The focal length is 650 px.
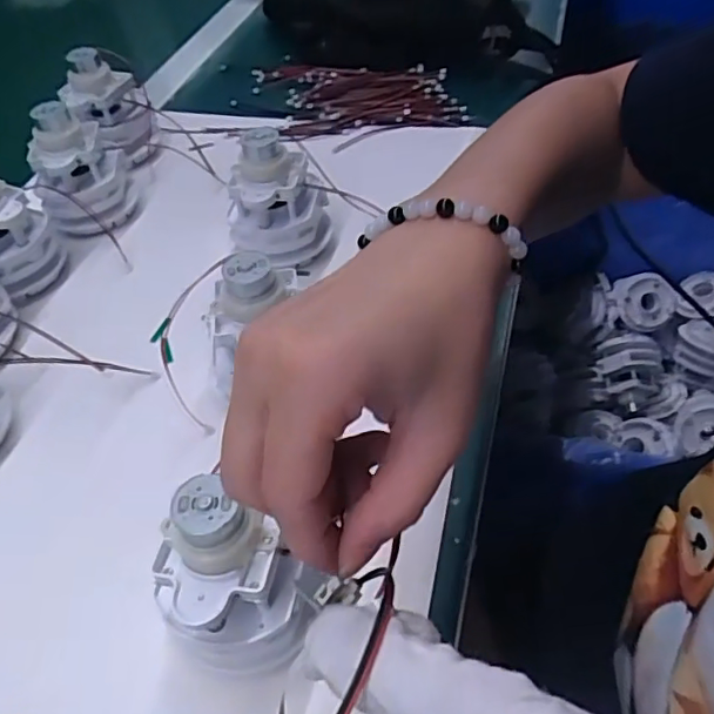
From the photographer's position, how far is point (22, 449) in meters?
0.360

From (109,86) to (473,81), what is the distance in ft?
1.056

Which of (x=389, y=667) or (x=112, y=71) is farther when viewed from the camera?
(x=112, y=71)

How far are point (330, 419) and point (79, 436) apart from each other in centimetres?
25.5

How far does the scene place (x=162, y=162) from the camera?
51.1 cm

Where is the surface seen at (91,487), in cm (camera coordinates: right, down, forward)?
(-14.2, 7.0, 34.9)

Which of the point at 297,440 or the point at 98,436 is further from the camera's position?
the point at 98,436

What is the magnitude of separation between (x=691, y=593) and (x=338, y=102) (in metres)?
0.467

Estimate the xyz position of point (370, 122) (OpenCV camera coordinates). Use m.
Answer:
(0.012, -0.204, 0.563)

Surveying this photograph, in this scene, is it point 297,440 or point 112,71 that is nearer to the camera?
point 297,440

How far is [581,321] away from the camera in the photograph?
0.801 metres

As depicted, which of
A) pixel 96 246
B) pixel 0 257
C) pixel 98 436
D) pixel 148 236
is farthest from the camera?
pixel 148 236

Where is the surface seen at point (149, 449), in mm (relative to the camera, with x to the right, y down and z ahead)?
(-113, 50, 356)

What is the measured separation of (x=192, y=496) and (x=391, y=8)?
0.541 metres

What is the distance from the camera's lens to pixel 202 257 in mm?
537

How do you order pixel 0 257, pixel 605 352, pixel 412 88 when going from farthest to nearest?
pixel 605 352
pixel 412 88
pixel 0 257

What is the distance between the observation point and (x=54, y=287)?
0.439m

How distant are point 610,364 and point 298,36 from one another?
1.654ft

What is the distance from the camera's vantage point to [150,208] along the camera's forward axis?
51.7 centimetres

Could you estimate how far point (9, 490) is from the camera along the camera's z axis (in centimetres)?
34.6

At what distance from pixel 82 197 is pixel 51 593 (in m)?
0.267

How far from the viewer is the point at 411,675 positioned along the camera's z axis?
0.155 m

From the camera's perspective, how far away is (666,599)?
34.8 cm
